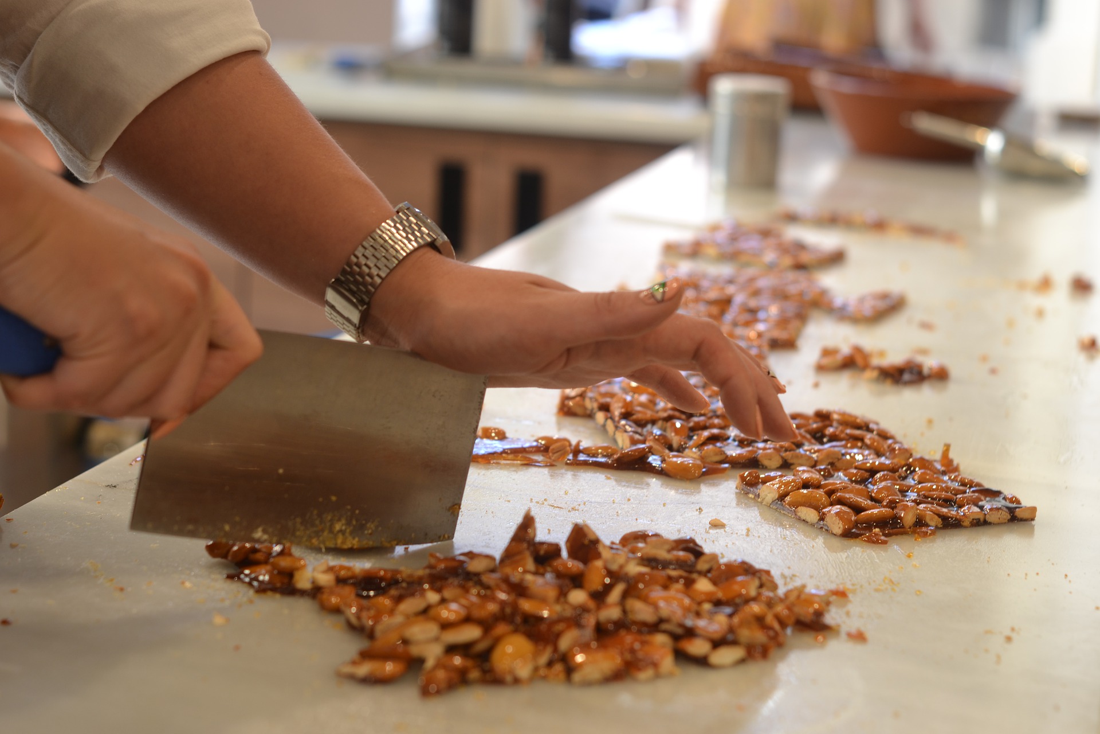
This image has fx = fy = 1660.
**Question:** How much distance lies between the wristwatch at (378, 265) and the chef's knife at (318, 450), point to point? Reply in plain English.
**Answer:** distance from the wristwatch at (378, 265) to the chef's knife at (318, 450) is roughly 10.1 cm

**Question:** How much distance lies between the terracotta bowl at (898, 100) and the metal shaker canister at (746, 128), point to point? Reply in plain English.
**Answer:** distance from the terracotta bowl at (898, 100) to the metal shaker canister at (746, 128) is roughly 27.5 cm

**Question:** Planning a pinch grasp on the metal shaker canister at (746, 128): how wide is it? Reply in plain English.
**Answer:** To grasp the metal shaker canister at (746, 128), the gripper must open about 7.5 cm.

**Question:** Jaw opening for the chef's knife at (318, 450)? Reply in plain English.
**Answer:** The real width of the chef's knife at (318, 450) is roughly 10.1 cm.

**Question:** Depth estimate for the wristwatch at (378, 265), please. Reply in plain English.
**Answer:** The wristwatch at (378, 265) appears at a camera distance of 81.8 cm.

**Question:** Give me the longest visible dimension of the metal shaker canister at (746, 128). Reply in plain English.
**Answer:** The maximum extent of the metal shaker canister at (746, 128) is roughly 12.0 cm.

